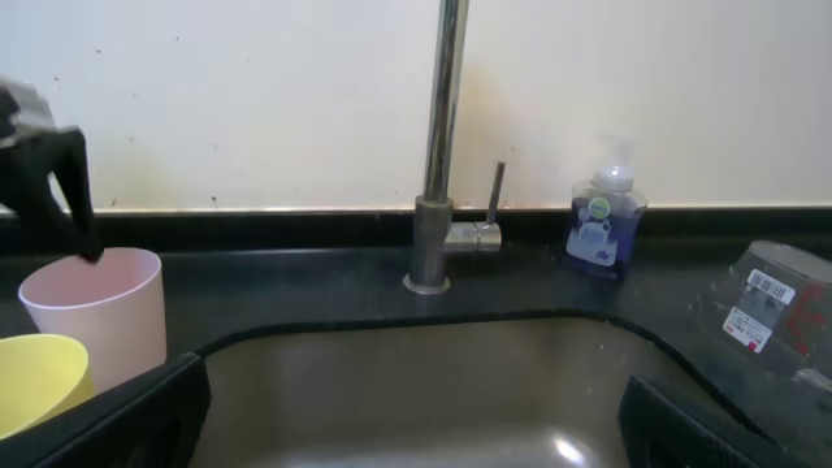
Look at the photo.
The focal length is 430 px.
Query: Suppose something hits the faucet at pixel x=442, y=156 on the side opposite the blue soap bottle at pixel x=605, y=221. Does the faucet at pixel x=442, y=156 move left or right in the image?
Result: right
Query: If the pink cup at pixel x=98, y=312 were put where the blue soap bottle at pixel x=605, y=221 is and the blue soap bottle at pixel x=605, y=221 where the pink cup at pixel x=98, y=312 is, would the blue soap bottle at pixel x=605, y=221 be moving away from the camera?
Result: no
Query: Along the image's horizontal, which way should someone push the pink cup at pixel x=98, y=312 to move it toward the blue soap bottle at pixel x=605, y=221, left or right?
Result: right
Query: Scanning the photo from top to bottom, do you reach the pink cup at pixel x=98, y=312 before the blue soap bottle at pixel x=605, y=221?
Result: no
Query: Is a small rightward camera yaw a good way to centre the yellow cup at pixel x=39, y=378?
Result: no
